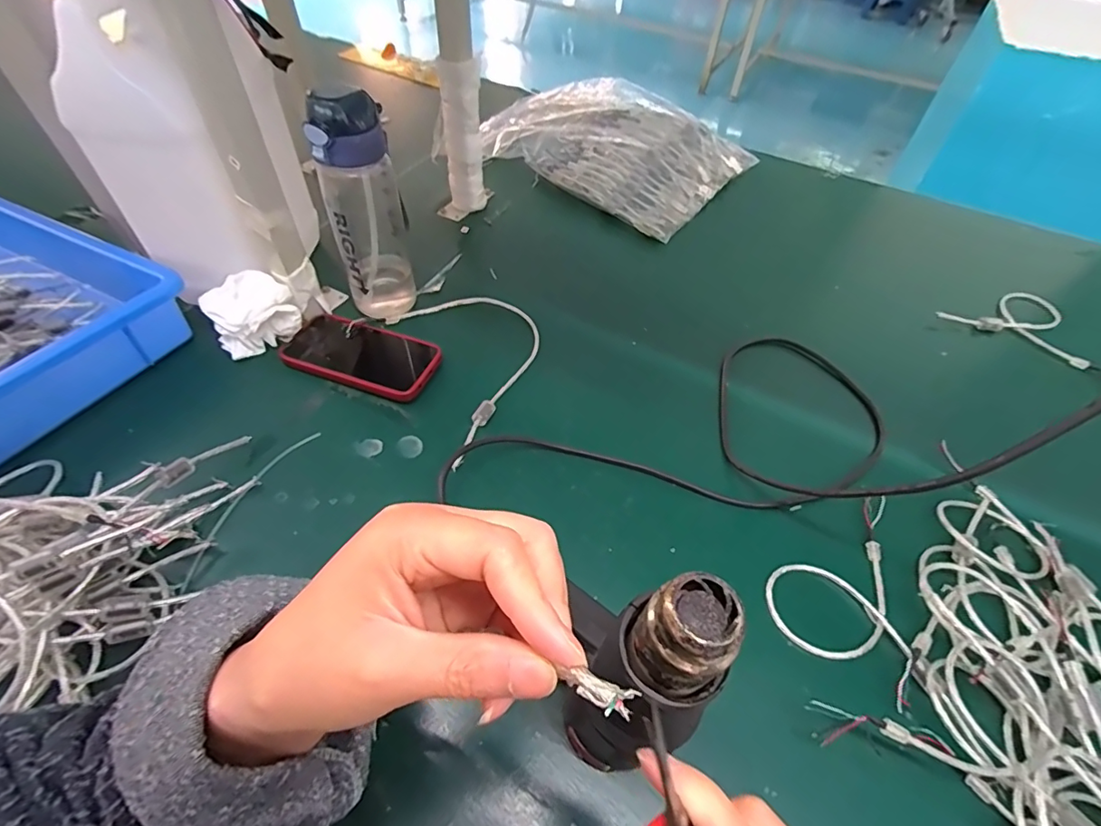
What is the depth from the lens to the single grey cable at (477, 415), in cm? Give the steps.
Opposite edges: (346, 324), (472, 441)
Real size parallel to the image plane ≈ 19.8 cm
Apparent size = √((472 − 346)² + (441 − 324)²) = 172 px
Focal length ≈ 510 px
Depth = focal length × real size / apparent size = 510 × 19.8 / 172 = 58.7 cm
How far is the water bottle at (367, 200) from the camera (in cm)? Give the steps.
Opposite edges: (334, 85), (390, 319)
Real size parallel to the image plane ≈ 26.0 cm
Apparent size = √((390 − 334)² + (319 − 85)²) = 241 px
Depth = focal length × real size / apparent size = 510 × 26.0 / 241 = 55.0 cm
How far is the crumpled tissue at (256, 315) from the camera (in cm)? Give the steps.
Opposite edges: (218, 340), (295, 298)
Real size parallel to the image plane ≈ 9.7 cm
Apparent size = √((295 − 218)² + (340 − 298)²) = 88 px
Depth = focal length × real size / apparent size = 510 × 9.7 / 88 = 56.2 cm
